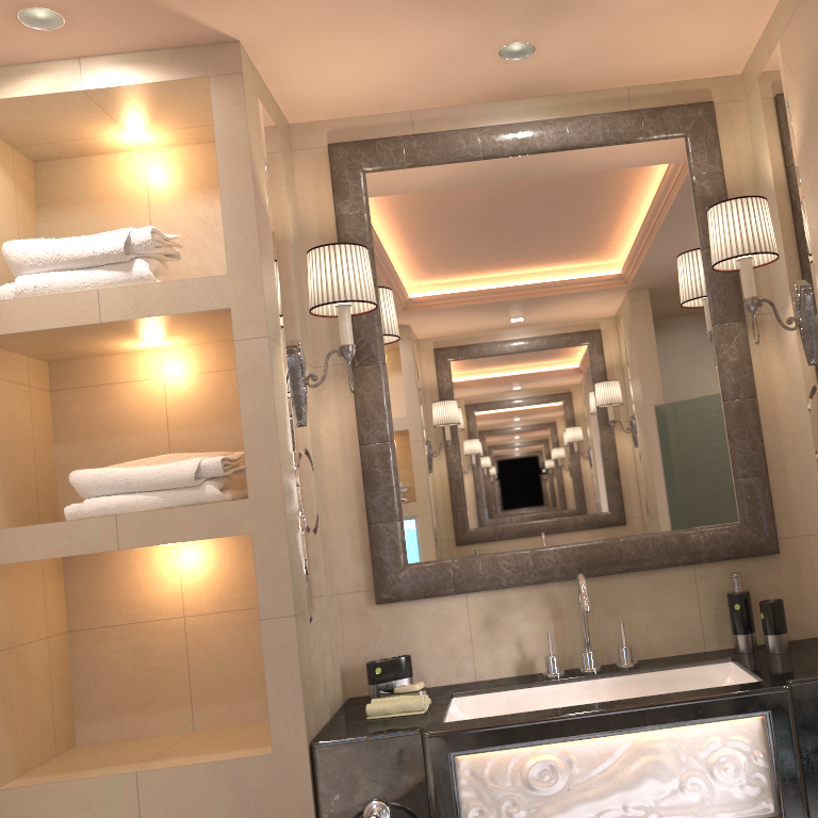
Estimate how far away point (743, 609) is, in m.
2.526
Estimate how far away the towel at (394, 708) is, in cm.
231.1
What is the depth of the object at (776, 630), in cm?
248.8
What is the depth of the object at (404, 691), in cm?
241.5
